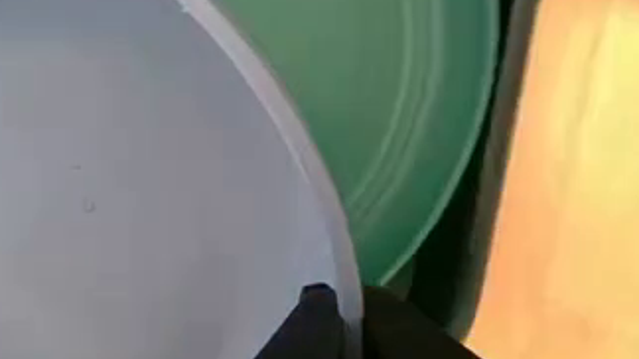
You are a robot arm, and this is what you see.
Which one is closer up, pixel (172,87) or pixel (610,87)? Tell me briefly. That's pixel (172,87).
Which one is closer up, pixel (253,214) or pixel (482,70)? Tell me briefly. That's pixel (253,214).
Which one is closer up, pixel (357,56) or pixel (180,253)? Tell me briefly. That's pixel (180,253).
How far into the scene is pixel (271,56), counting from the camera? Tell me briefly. It's about 0.245 m away.
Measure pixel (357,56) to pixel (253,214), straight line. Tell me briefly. About 0.140 m, straight-line.
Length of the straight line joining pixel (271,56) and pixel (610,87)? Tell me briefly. Around 0.125 m, point to point.
